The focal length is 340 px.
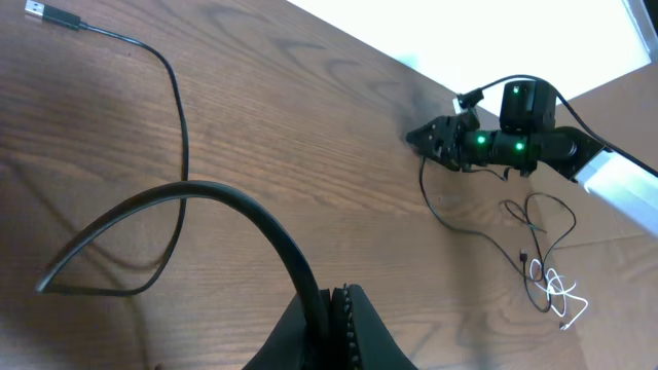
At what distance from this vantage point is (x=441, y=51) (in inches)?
28.96

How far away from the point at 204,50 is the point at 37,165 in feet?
0.75

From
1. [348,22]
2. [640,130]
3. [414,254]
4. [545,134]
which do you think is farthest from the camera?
[640,130]

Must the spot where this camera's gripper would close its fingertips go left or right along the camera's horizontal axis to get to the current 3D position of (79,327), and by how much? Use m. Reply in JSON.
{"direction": "left", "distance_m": 0.200}

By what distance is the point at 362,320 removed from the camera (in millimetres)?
72

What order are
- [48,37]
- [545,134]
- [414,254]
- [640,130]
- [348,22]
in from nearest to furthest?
[48,37] < [545,134] < [414,254] < [348,22] < [640,130]

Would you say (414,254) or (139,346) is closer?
(139,346)

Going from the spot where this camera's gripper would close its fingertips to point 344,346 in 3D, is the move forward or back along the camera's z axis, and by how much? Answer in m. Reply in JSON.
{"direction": "back", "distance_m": 0.021}

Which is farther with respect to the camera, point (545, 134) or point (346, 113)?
point (346, 113)

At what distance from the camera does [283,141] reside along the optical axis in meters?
0.46

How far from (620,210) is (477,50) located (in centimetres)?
47.9

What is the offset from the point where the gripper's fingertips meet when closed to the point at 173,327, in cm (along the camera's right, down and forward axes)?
(-14.5, 9.7, 21.0)

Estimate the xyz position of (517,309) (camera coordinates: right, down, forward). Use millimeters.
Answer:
(414, 276, 736)

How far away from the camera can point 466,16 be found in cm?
64.8

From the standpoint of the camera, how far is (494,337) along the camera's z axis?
642mm

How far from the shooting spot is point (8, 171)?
0.27 m

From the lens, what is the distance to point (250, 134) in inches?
16.79

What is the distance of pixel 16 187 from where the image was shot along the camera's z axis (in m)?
0.27

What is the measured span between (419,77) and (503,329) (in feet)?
1.89

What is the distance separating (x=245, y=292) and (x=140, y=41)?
302 mm

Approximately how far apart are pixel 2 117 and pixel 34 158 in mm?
40

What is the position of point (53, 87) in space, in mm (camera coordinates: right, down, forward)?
(-255, -90, 303)

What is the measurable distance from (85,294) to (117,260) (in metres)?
0.03

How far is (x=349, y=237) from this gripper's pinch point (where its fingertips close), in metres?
0.39

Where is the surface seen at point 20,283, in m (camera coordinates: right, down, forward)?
(-0.235, 0.074, 0.250)

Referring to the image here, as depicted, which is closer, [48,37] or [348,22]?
[48,37]

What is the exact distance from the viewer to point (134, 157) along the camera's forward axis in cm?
32.9
